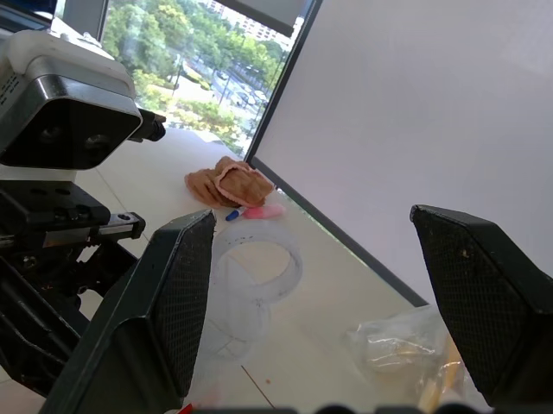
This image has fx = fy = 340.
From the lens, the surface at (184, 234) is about 0.077 m away.
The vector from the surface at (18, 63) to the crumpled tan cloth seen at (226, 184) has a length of 0.494 m.
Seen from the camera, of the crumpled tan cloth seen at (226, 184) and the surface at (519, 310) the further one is the crumpled tan cloth seen at (226, 184).
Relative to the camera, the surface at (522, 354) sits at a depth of 0.061 m.
